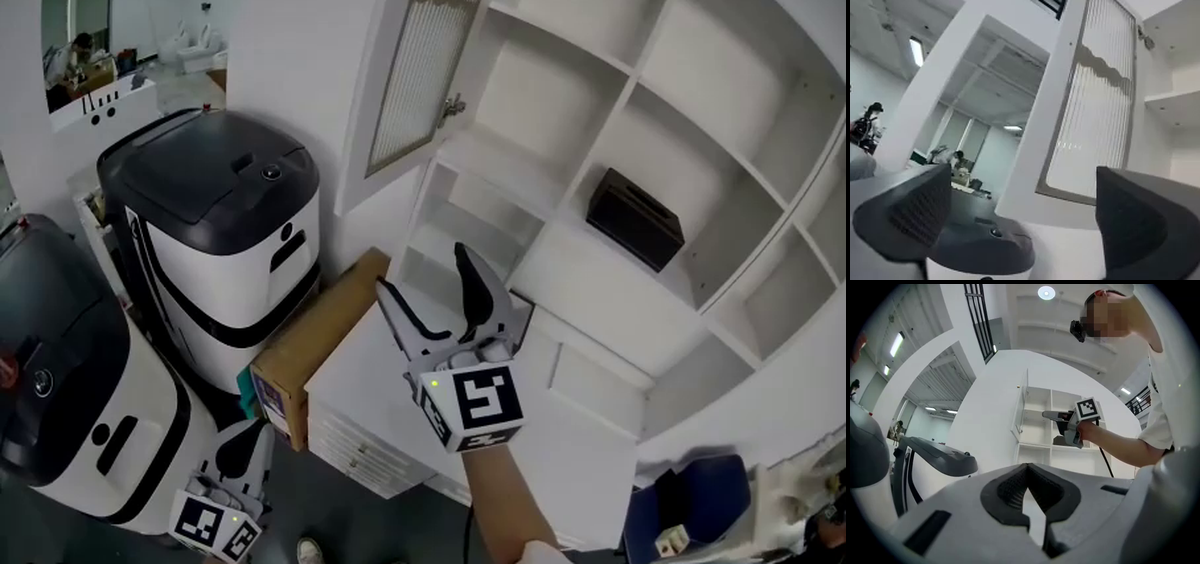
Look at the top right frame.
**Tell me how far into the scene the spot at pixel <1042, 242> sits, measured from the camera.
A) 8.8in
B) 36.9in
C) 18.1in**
B)

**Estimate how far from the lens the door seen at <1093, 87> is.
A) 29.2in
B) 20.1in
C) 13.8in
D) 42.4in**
C)

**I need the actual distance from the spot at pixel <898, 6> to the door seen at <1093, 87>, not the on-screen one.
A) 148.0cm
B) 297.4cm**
B)

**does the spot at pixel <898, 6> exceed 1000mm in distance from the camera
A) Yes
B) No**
A)

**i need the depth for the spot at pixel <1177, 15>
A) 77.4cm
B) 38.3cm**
B)

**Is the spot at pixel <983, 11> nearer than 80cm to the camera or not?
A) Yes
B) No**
B)

